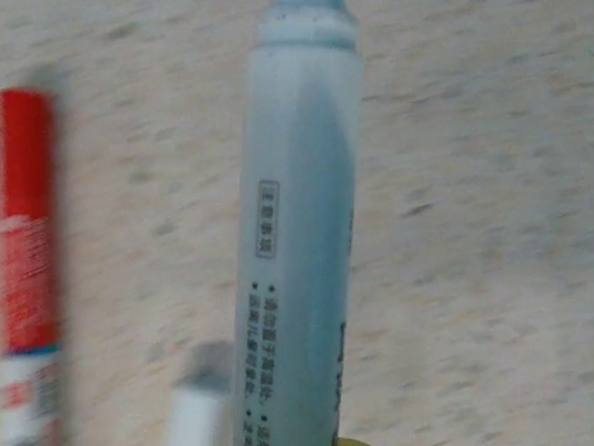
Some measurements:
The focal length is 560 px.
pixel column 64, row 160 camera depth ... 16.9 centimetres.
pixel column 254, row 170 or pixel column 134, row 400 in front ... Pixel column 254, row 170.
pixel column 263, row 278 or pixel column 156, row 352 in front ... Pixel column 263, row 278.
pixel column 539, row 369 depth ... 15.4 centimetres.
